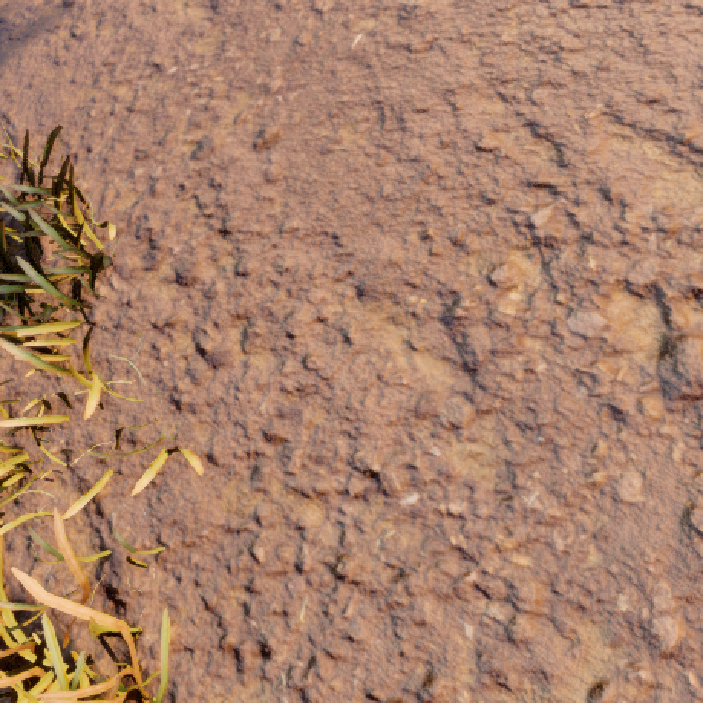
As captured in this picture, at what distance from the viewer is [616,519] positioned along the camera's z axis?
300 cm

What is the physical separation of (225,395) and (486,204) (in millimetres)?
2460

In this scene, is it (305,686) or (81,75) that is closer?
(305,686)

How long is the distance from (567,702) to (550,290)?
7.61 feet

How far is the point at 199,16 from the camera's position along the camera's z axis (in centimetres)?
521

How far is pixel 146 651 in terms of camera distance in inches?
130

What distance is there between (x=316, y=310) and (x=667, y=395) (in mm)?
2303

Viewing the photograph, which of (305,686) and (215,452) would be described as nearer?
(305,686)

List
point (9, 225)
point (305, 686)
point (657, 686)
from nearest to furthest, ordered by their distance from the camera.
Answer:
1. point (657, 686)
2. point (305, 686)
3. point (9, 225)

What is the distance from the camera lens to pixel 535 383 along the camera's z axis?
3.30 meters

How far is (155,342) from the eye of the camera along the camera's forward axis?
13.3ft

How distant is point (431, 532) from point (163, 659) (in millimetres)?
1680

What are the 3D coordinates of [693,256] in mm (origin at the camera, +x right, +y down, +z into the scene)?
(2161, -628, 3319)

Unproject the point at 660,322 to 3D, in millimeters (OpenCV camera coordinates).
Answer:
(1902, -202, 3248)

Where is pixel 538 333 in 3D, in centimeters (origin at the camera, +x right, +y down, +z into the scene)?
(122, -14, 338)

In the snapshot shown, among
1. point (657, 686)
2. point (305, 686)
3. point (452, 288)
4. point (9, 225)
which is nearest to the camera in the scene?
point (657, 686)

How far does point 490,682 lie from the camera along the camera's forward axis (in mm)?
2909

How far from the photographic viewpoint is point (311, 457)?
136 inches

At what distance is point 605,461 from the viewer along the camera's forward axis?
3.09 metres

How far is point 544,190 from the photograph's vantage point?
3663 mm

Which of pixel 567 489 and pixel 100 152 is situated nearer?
pixel 567 489

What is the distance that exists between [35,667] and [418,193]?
4.19 metres

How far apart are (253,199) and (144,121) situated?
188 cm
